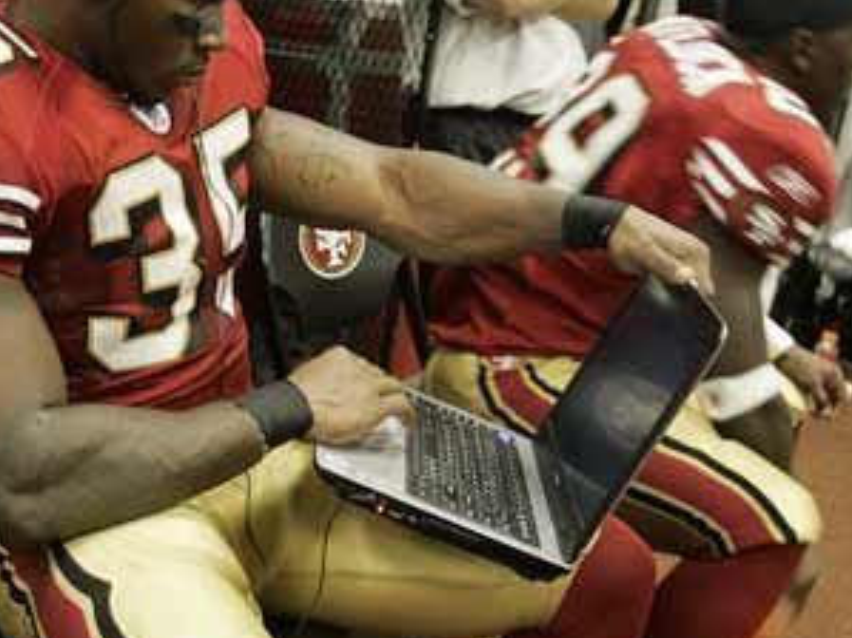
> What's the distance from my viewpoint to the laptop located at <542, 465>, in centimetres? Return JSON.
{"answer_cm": 227.0}
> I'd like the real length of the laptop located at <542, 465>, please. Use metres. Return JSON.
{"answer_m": 0.395}
